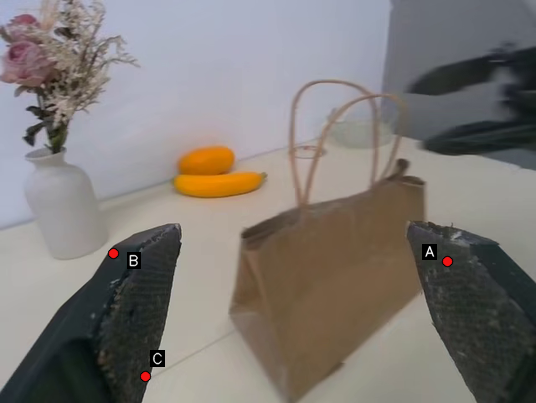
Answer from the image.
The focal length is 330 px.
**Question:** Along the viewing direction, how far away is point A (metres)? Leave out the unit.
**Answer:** 0.081

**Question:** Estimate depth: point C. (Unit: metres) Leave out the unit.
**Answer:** 0.075

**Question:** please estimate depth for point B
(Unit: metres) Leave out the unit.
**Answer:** 0.076

